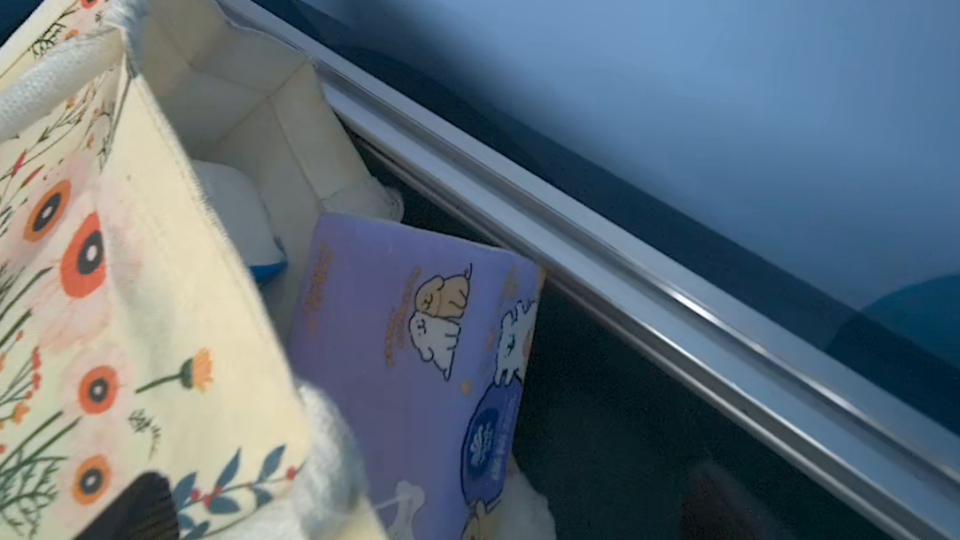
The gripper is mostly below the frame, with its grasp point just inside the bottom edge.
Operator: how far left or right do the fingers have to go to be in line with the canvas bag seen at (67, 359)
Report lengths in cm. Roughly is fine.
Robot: 12 cm left
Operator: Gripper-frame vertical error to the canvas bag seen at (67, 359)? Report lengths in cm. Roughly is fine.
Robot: 5 cm down
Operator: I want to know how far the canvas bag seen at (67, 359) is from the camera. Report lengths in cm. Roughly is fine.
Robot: 19 cm
